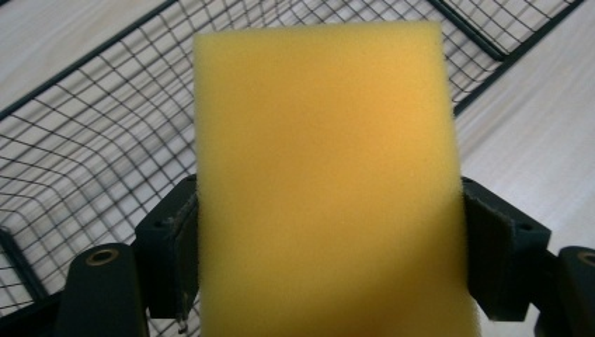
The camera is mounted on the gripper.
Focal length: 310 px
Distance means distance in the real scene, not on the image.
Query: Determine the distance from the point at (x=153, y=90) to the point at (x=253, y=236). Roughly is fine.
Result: The distance of the point at (x=153, y=90) from the point at (x=253, y=236) is about 20 cm.
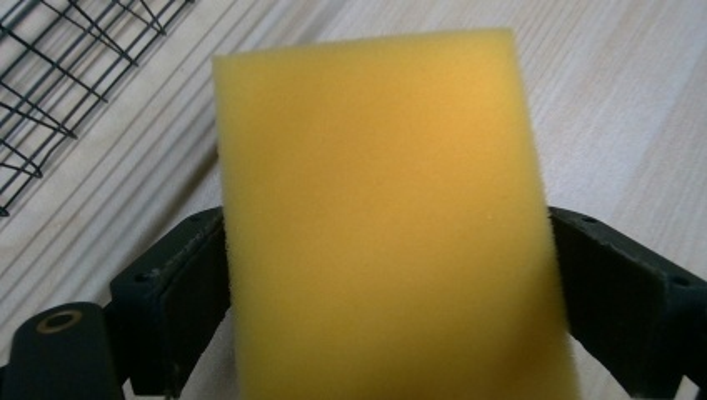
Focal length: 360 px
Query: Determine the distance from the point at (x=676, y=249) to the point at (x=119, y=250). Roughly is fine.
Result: The distance of the point at (x=676, y=249) from the point at (x=119, y=250) is about 17 cm.
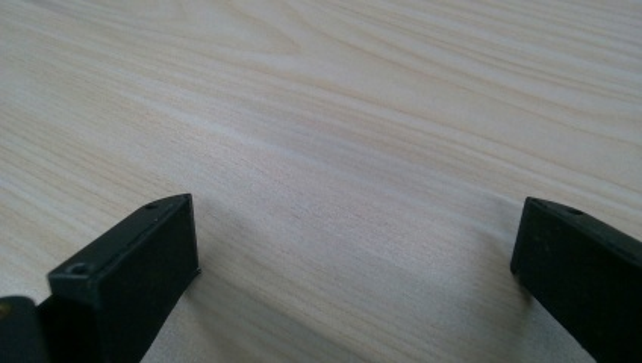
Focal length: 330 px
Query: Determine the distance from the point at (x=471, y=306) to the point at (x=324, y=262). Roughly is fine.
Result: The distance of the point at (x=471, y=306) from the point at (x=324, y=262) is about 4 cm.
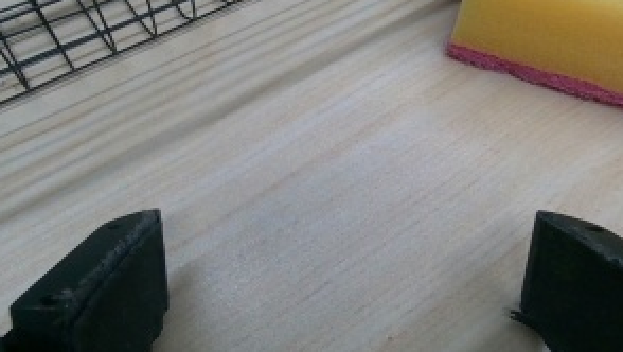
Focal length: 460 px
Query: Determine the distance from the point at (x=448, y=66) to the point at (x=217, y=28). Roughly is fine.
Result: The distance of the point at (x=448, y=66) from the point at (x=217, y=28) is about 7 cm.
